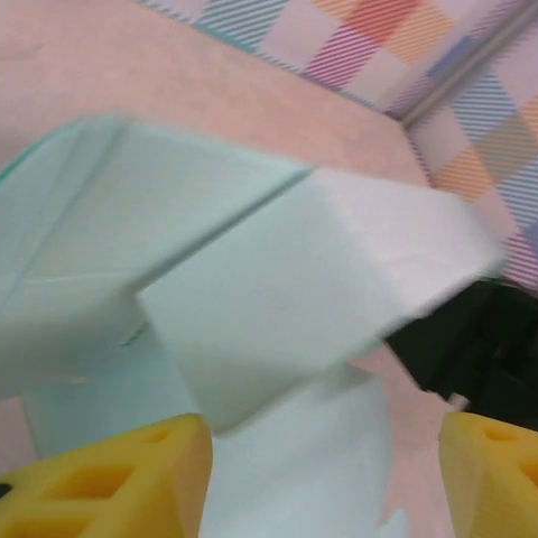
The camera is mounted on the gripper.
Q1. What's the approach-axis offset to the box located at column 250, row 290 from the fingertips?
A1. Something like 1.0 centimeters.

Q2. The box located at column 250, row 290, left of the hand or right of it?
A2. Pretty sure it's left.

